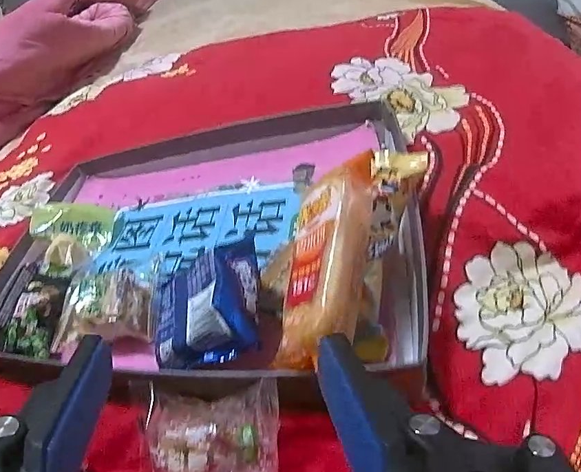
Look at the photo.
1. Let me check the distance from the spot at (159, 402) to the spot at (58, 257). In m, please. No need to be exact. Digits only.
0.17
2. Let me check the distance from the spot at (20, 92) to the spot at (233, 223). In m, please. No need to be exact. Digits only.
0.70
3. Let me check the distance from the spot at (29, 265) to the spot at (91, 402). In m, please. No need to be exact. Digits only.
0.24
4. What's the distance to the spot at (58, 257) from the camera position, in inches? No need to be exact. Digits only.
11
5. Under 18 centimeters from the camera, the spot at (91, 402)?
Yes.
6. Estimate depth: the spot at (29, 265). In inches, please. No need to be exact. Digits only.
11
